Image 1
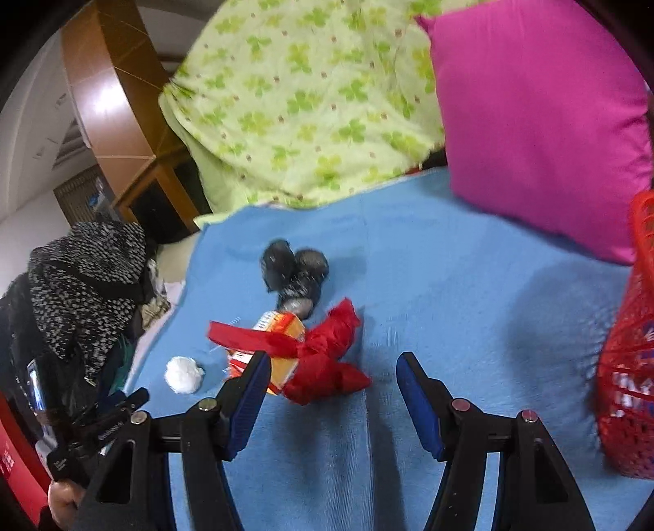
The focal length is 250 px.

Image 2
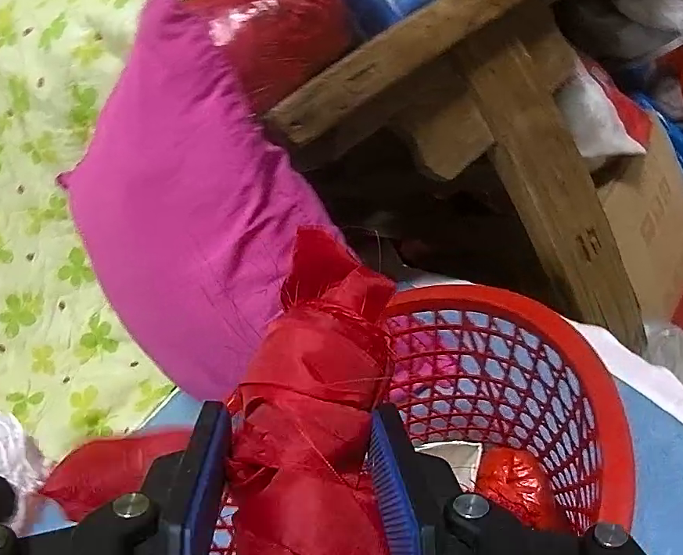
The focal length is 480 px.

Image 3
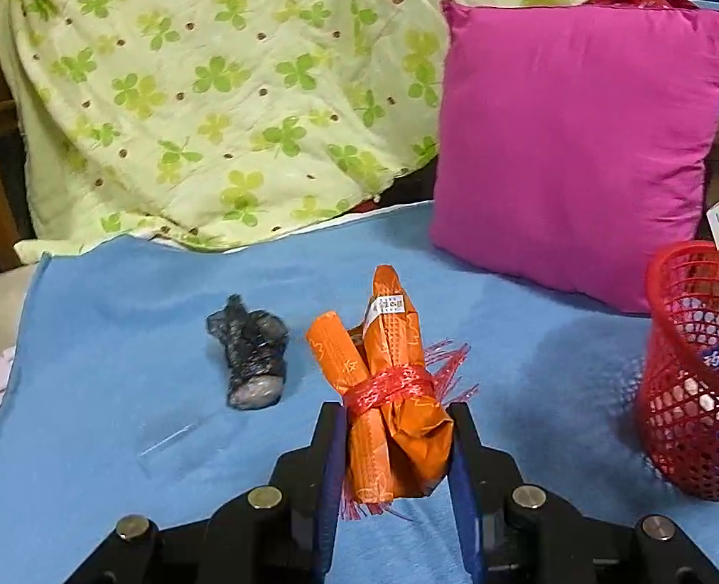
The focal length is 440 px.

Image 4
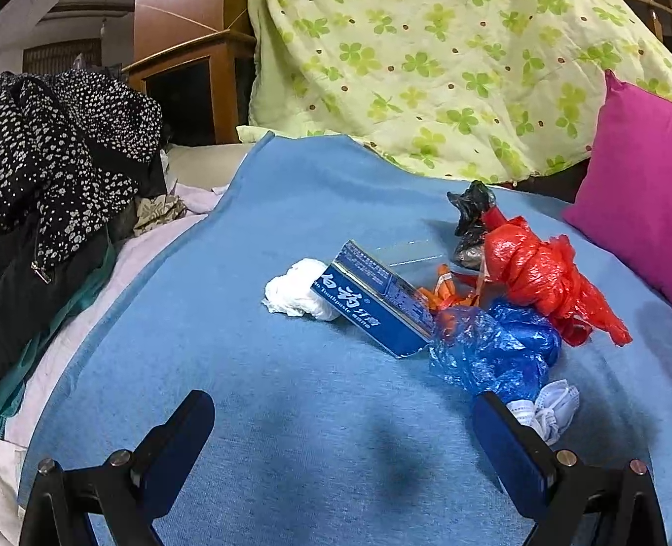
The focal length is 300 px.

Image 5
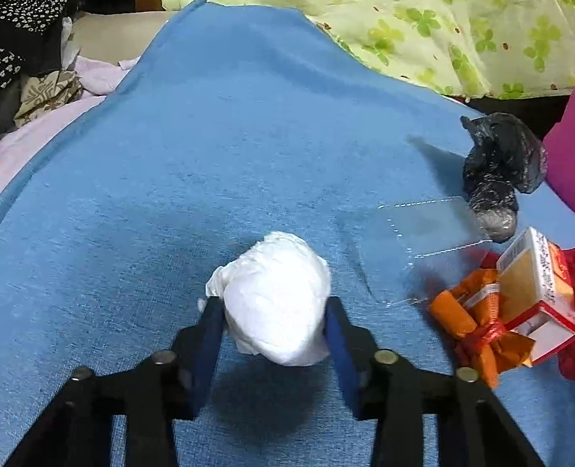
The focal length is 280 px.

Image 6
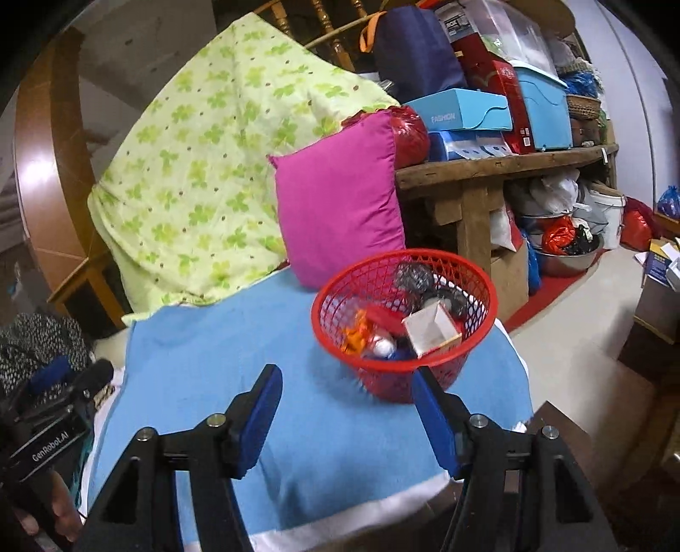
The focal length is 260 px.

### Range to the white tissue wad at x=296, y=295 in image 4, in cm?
roughly 25 cm

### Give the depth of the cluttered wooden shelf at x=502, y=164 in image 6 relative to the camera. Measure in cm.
roughly 52 cm

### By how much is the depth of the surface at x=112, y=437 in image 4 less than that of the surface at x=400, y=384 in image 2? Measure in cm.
12 cm

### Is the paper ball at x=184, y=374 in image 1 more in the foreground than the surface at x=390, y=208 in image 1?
yes

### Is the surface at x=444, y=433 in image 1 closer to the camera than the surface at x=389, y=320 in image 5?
yes

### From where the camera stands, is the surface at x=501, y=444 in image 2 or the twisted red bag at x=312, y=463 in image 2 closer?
the twisted red bag at x=312, y=463 in image 2

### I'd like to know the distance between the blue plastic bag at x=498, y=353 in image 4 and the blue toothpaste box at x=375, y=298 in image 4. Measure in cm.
roughly 9 cm

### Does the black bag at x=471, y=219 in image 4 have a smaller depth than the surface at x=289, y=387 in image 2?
no

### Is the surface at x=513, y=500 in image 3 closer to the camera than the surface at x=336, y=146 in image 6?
yes

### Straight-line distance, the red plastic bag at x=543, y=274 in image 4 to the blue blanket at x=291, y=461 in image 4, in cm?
roughly 21 cm

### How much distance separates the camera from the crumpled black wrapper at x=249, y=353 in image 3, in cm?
roughly 41 cm

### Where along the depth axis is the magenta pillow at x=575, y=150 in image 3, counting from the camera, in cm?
roughly 40 cm

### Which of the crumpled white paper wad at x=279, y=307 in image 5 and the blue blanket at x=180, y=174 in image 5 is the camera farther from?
the blue blanket

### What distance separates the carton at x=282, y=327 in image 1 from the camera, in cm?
roughly 26 cm

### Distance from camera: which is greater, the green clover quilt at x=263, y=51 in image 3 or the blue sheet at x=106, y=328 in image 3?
the green clover quilt

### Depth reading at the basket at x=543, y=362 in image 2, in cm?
roughly 19 cm

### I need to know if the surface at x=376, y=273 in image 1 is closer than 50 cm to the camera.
yes

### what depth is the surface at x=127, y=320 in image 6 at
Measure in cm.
roughly 85 cm

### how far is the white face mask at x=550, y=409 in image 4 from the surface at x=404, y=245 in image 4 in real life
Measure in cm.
roughly 27 cm

